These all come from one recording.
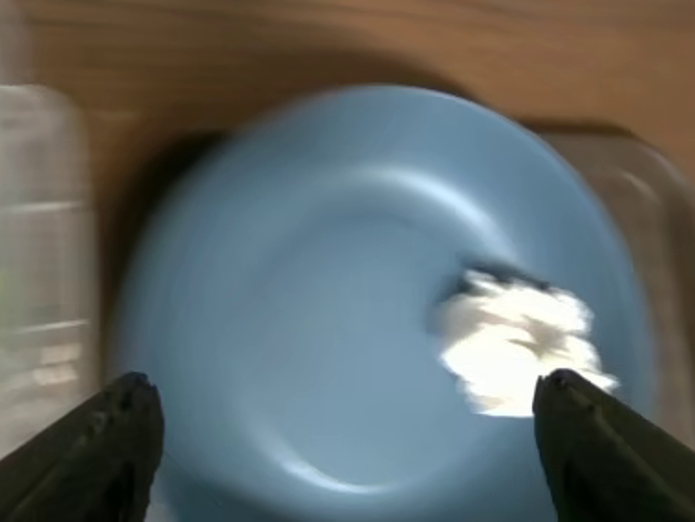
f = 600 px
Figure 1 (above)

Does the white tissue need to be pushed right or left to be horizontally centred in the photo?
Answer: left
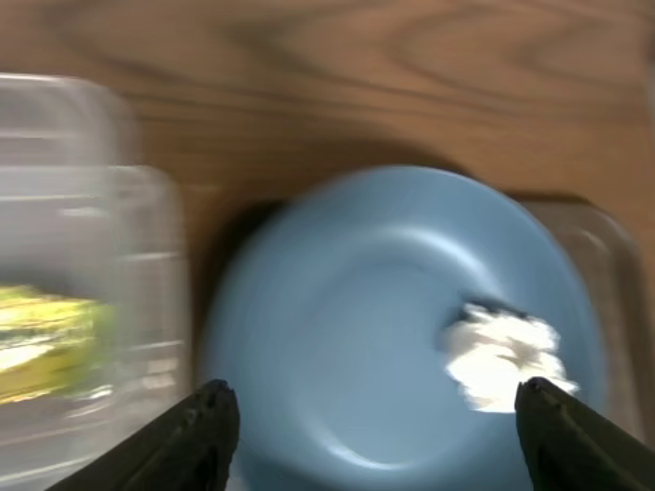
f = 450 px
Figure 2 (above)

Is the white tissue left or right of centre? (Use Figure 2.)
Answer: right
